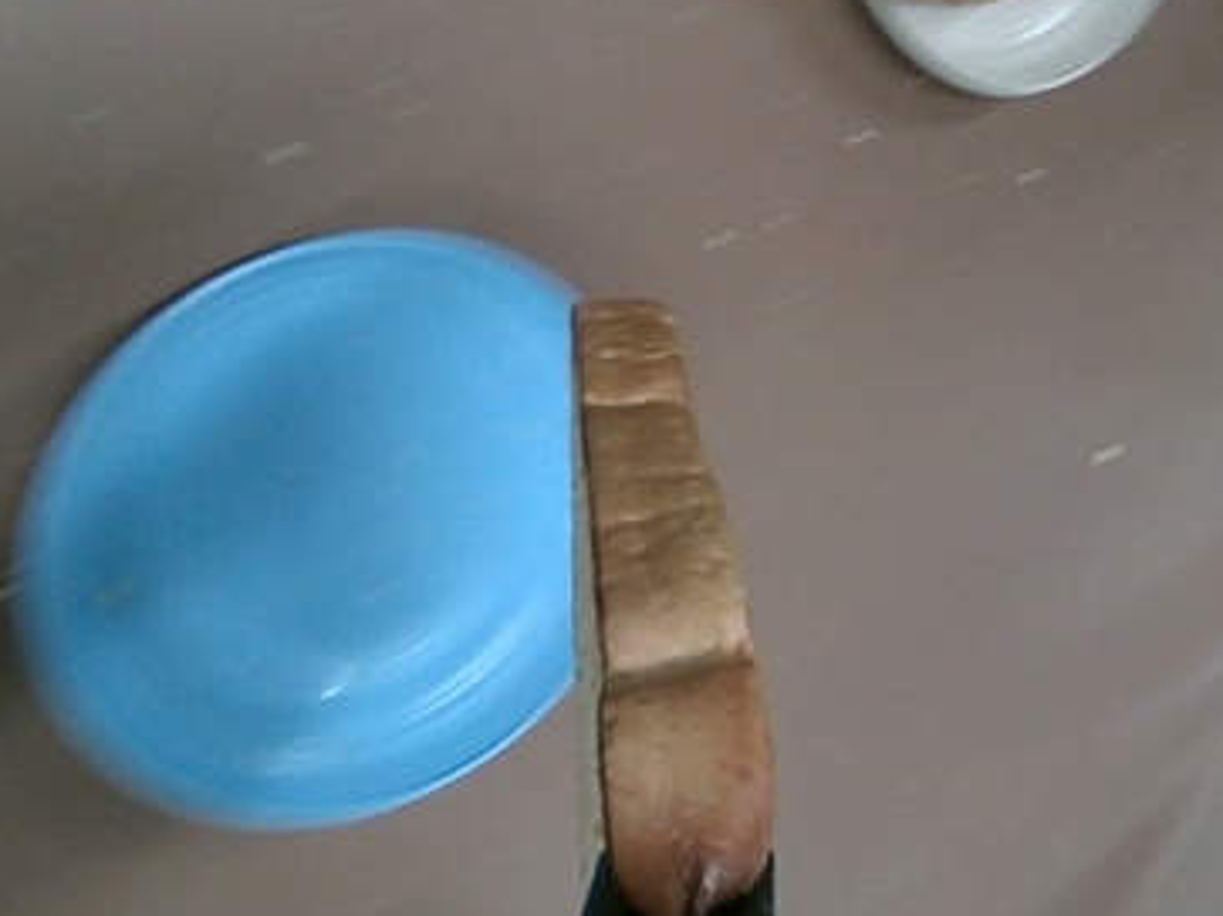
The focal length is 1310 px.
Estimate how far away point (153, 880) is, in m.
0.435
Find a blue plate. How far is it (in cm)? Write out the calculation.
Location: (298, 522)
Opposite edges: (295, 248), (295, 826)
Apparent size = 826 - 248 = 578 px
Actual size ≈ 19.1 cm
Distance from the camera = focal length · actual size / apparent size = 1310 · 19.1 / 578 = 43.3 cm
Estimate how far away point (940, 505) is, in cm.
61.1
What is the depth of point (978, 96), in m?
0.556
